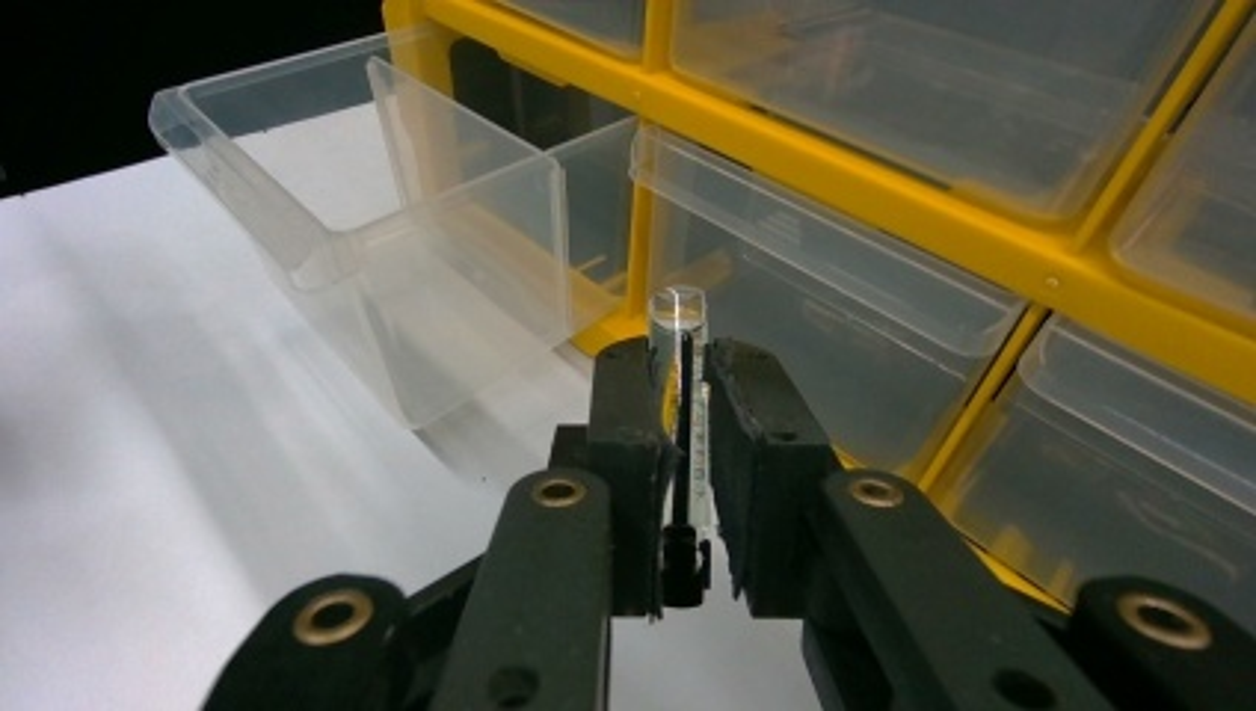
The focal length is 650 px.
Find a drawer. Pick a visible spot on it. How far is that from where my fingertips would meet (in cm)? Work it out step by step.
Where the fingertips would meet: at (677, 392), depth: about 11.2 cm
Drawer: at (860, 327), depth: about 18.0 cm
Forward = object depth - fingertip depth = 18.0 - 11.2 = 6.8 cm
Right of the fingertips: about 5.7 cm
Down from the fingertips: about -1.4 cm
Total distance = sqrt(forward^2 + right^2 + down^2) = sqrt(6.8^2 + 5.7^2 + (-1.4)^2) = 9.0 cm
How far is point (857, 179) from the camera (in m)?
0.154
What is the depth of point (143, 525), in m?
0.208
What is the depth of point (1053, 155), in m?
0.127
